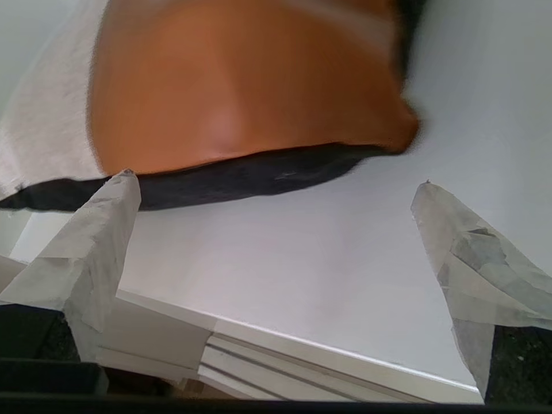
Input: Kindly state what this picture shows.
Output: The picture shows a gripper with two tape-wrapped fingers facing a soft, cushion-like item on a white surface.
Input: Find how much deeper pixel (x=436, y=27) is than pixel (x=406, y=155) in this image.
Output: Approx. 1.2 inches
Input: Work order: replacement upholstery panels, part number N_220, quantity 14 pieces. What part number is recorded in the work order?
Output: Part number N_220.
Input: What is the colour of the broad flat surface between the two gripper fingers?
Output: The surface is white.
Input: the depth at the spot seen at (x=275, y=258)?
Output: Approx. 8.5 inches
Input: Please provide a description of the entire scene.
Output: A soft, cushion-like item with a smooth orange-brown panel, a pale textured section and a black underside rests on a white surface. Two gripper fingers wrapped in pale, creased tape extend into view from the left and right. Below the front edge of the surface, white horizontal ridges are visible.
